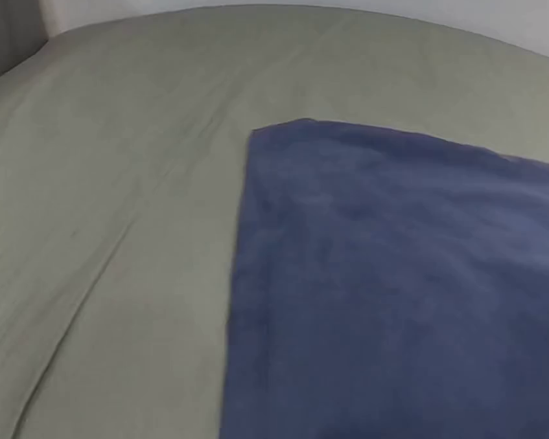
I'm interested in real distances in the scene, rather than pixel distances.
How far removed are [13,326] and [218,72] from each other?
1.041ft

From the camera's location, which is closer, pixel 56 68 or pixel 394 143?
pixel 394 143

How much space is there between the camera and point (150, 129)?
297 millimetres

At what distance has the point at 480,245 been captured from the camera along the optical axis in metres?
0.199

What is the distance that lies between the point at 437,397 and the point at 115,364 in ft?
0.489

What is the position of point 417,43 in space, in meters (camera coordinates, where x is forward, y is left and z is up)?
(0.519, -0.210, 0.287)

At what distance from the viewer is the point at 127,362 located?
0.148 metres

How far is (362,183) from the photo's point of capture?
22.9 cm

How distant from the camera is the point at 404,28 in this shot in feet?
1.933

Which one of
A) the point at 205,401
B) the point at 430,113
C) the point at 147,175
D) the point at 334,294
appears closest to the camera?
the point at 205,401

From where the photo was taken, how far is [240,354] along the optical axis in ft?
0.495

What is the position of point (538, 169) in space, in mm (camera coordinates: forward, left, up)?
(250, -210, 52)

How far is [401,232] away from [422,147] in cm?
8.7

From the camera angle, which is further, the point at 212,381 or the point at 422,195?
the point at 422,195

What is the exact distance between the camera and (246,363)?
14.9 cm

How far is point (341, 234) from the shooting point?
202mm

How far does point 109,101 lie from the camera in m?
0.353

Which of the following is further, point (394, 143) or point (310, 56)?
point (310, 56)

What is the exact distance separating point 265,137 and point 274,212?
3.27 inches

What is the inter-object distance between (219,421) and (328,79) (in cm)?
34.1

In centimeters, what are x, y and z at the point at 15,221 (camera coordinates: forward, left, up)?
(22.5, 18.4, 0.9)

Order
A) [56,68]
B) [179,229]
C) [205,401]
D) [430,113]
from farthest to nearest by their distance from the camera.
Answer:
[56,68] → [430,113] → [179,229] → [205,401]

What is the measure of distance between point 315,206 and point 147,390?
135 mm
